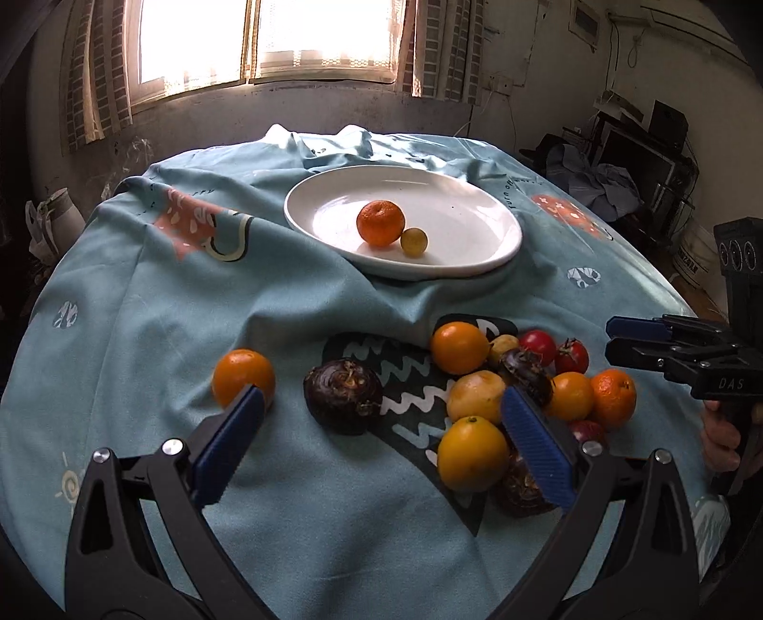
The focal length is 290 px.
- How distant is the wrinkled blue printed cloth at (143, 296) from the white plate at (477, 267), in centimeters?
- About 28.0 cm
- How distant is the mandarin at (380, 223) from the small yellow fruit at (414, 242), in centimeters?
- About 3.5 cm
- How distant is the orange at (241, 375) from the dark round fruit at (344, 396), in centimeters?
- About 5.7 cm
